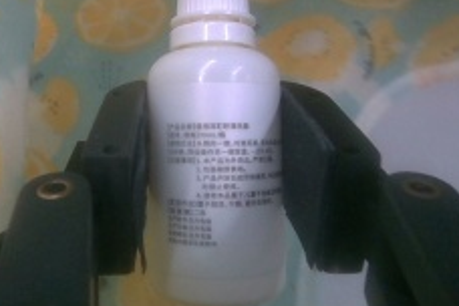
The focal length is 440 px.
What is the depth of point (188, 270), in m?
0.073
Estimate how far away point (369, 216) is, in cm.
6.6
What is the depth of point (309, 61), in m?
0.200
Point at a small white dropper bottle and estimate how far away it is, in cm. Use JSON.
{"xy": [216, 252], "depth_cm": 7.2}
